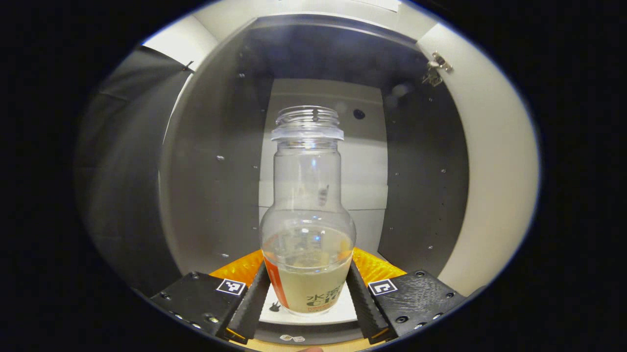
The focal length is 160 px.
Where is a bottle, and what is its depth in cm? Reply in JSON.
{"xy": [307, 235], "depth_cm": 8.0}
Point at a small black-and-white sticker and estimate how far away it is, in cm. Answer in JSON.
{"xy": [231, 286], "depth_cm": 6.3}
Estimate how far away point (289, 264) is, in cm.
7.7
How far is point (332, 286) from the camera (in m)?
0.084
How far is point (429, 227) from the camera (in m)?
0.203
